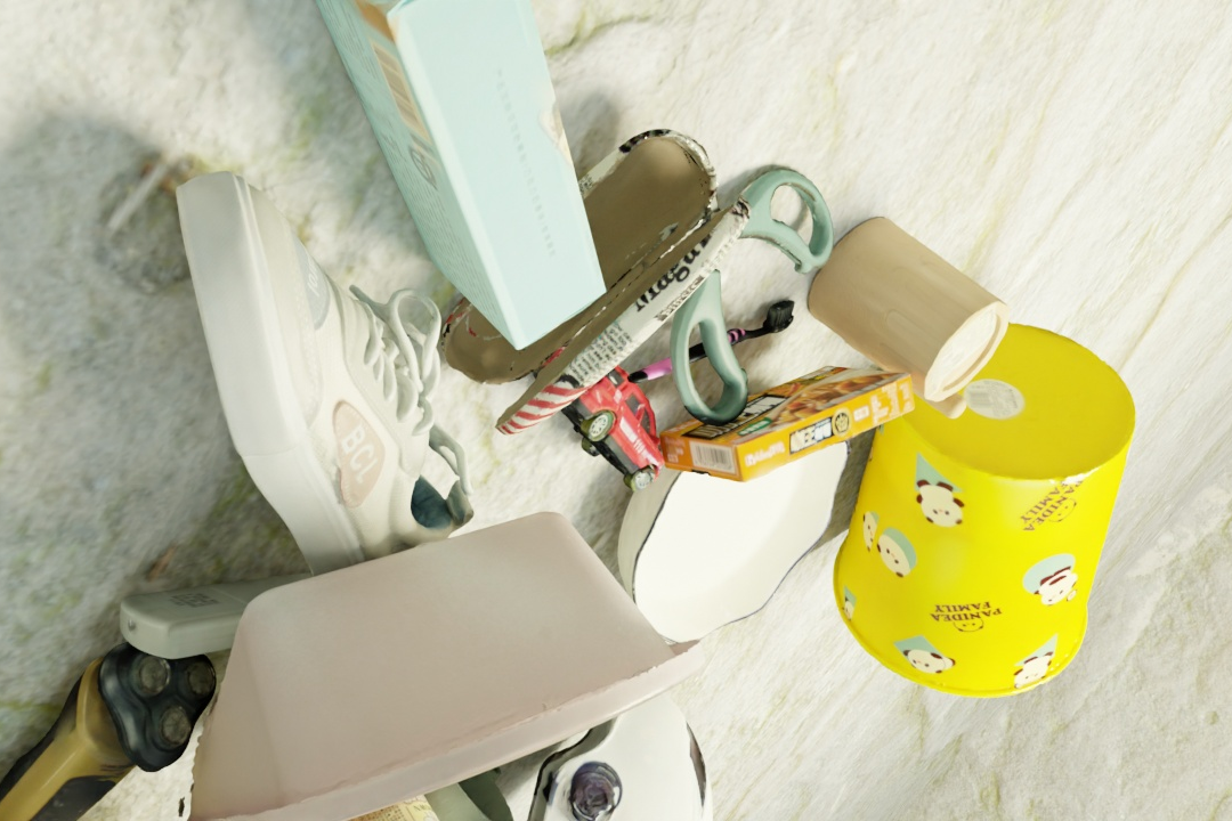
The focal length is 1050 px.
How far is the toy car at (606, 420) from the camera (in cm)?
60.8
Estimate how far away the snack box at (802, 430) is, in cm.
65.6
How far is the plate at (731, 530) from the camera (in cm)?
76.7
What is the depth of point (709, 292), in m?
0.59
